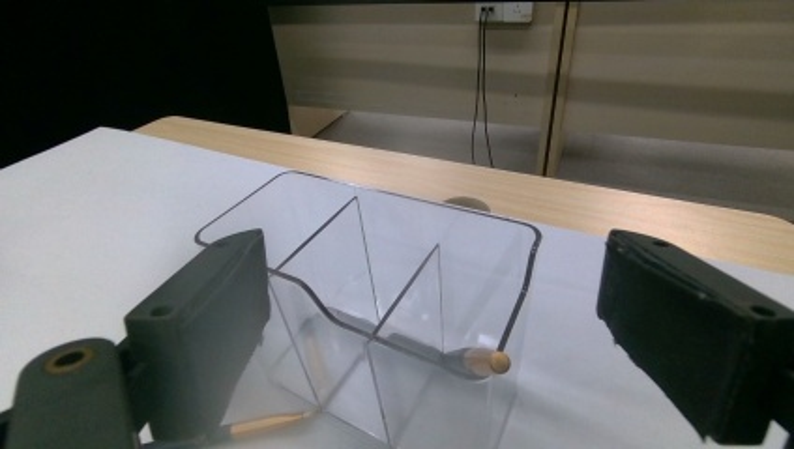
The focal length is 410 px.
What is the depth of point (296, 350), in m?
0.175
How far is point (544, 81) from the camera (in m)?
1.308
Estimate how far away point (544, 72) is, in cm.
129.3
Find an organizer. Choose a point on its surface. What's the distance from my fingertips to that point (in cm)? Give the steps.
Where the fingertips would meet: at (428, 247), depth ≈ 11.2 cm
Organizer: at (401, 270), depth ≈ 20.5 cm
Ahead = object depth - fingertip depth = 20.5 - 11.2 = 9.3 cm
Right of the fingertips ≈ -0.6 cm
Down from the fingertips ≈ 1.7 cm
Total distance = sqrt(ahead^2 + right^2 + down^2) = sqrt(9.3^2 + (-0.6)^2 + 1.7^2) = 9.5 cm
